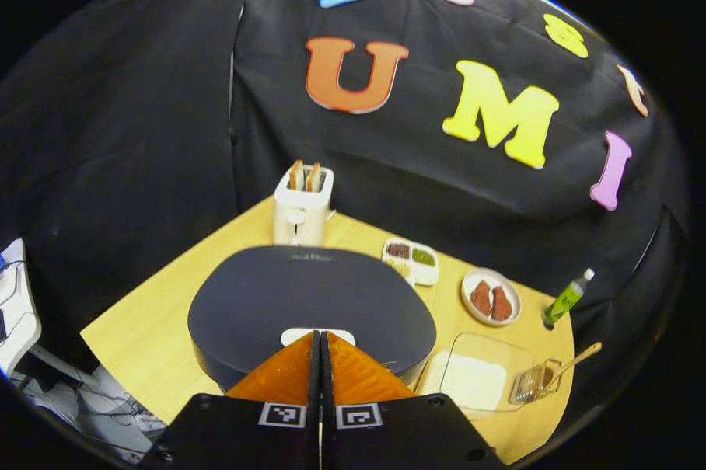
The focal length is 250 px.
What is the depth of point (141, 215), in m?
0.684
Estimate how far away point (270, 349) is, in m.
0.136
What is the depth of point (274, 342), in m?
0.141
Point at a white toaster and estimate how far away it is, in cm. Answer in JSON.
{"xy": [301, 205], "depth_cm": 47.5}
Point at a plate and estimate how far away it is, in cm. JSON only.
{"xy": [477, 275], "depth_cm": 55.8}
